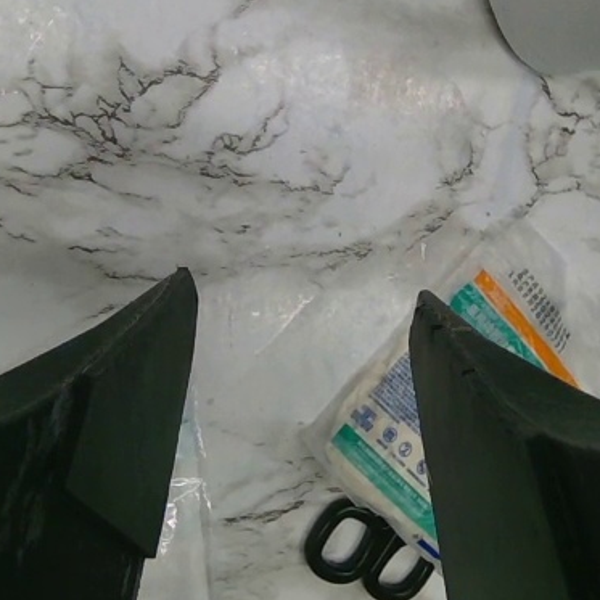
Left of the end effector or right of it, where's the scissors @ (378, 544)?
A) right
B) left
A
